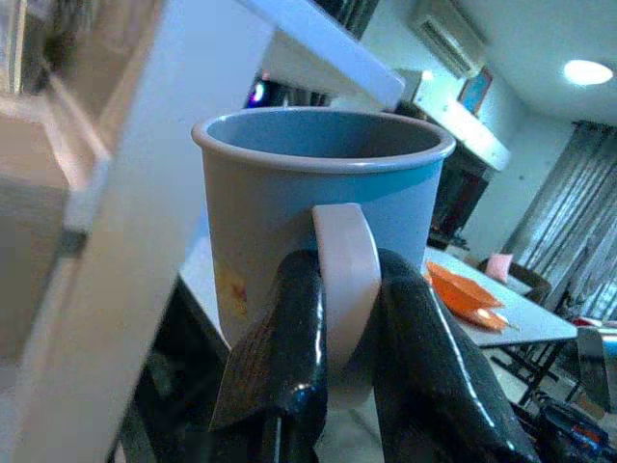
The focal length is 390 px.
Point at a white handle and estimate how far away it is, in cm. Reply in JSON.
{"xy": [345, 243], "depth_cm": 8.0}
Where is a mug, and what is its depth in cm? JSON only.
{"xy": [337, 182], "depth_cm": 9.3}
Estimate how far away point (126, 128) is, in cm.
32.8
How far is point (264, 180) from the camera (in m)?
0.096
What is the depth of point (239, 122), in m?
0.142
